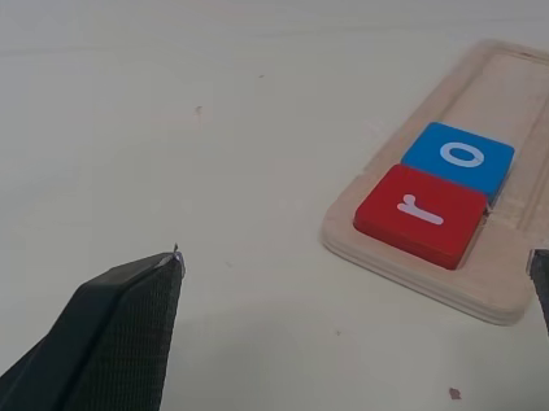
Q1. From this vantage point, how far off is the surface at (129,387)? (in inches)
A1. About 3.0 inches

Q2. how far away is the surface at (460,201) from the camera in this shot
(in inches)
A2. About 5.8 inches

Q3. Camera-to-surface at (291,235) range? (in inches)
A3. About 6.1 inches

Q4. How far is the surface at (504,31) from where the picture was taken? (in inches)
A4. About 10.2 inches

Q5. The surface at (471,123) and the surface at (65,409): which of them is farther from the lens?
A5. The surface at (471,123)

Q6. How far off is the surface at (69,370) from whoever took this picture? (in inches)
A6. About 2.6 inches

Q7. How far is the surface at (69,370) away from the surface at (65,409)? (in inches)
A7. About 0.2 inches

